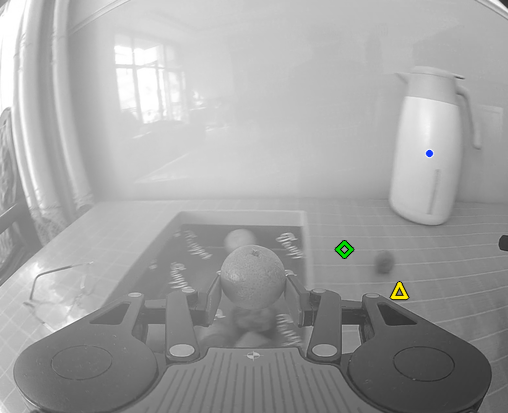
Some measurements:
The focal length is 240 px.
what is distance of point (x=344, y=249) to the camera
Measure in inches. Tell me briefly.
Judging by eye, point (x=344, y=249) is 12.4 inches from the camera.
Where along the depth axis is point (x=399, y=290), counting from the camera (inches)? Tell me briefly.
The distance between the lens and point (x=399, y=290) is 9.2 inches.
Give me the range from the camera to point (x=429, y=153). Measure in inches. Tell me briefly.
Point (x=429, y=153) is at a depth of 12.0 inches.
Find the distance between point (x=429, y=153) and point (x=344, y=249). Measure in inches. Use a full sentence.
Measured in 3D, the distance from point (x=429, y=153) to point (x=344, y=249) is 8.3 inches.
